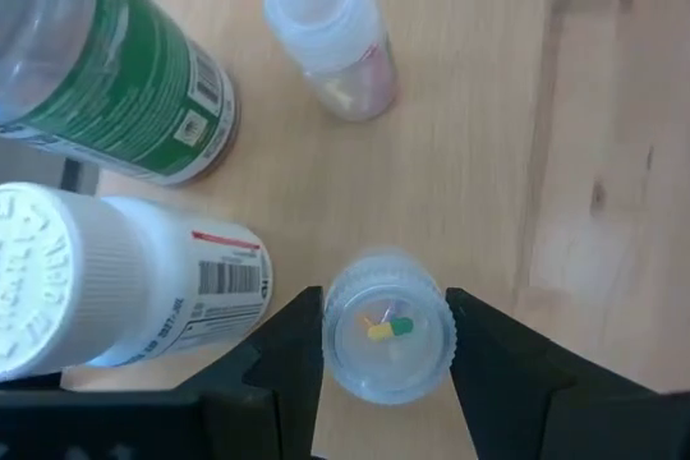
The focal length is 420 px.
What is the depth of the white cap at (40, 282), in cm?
9.2
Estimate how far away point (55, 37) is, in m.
0.101
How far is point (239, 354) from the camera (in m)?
0.069
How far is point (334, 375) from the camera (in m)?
0.093
